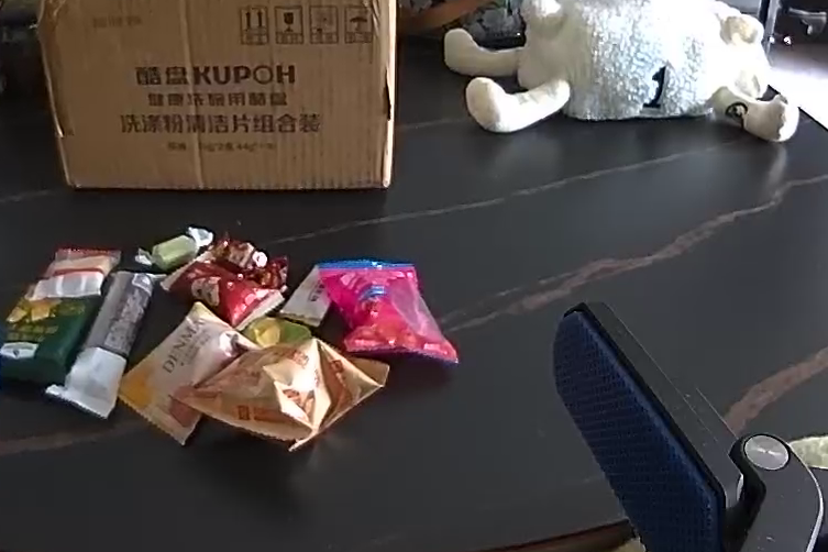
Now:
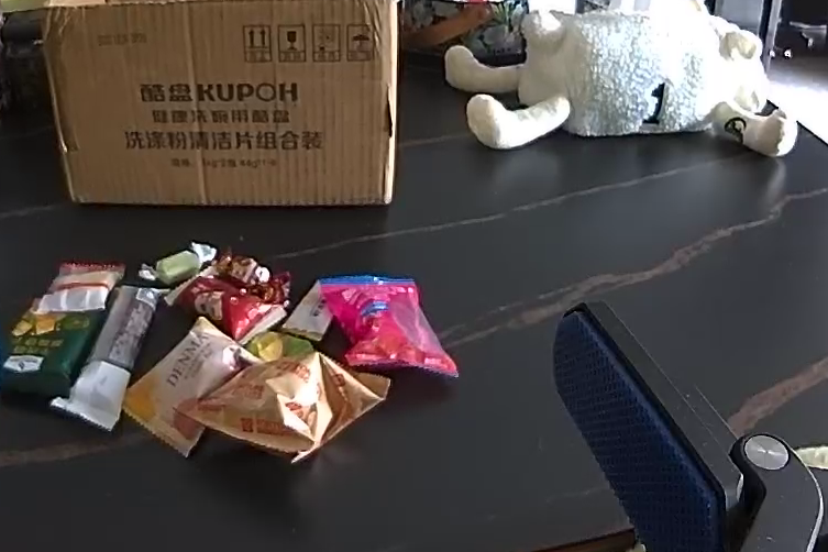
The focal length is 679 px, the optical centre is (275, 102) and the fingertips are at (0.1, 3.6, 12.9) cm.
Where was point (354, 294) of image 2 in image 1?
[353, 278]
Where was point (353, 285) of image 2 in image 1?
[351, 269]
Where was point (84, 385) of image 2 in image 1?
[79, 372]
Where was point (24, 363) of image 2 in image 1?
[19, 350]
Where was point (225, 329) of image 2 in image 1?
[222, 315]
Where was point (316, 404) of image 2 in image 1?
[314, 391]
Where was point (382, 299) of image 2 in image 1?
[380, 284]
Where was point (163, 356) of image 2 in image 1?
[159, 343]
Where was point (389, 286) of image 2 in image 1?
[388, 270]
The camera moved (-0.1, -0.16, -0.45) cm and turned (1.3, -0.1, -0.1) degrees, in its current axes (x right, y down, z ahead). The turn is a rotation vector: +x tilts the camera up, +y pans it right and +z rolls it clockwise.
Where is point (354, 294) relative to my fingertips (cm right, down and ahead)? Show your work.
Match in image 1: (353, 278)
Lens distortion: small
Corrected for the turn = (353, 278) rotated by (-1.3, 0.1, 0.1) degrees = (354, 295)
Shift in y = 295 - 294 = 1 px, too small to triangulate
Depth by eye ≈ 35.2 cm
Right of the camera ≈ 4.3 cm
Down from the camera ≈ 10.3 cm
Offset = (right, down, depth) - fingertips = (4.3, 10.3, 35.2) - (0.1, 3.6, 12.9) = (4.2, 6.7, 22.3) cm
Would the fingertips close on that exact spot? no
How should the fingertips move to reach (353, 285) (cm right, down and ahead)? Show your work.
Match in image 1: (351, 269)
Lens distortion: small
Corrected for the turn = (351, 269) rotated by (-1.3, 0.1, 0.1) degrees = (352, 286)
Shift in x = 352 - 353 = -1 px, too small to triangulate
Depth by eye ≈ 36.2 cm
Right of the camera ≈ 4.3 cm
Down from the camera ≈ 10.1 cm
Offset = (right, down, depth) - fingertips = (4.3, 10.1, 36.2) - (0.1, 3.6, 12.9) = (4.2, 6.5, 23.3) cm
Would the fingertips close on that exact spot? no
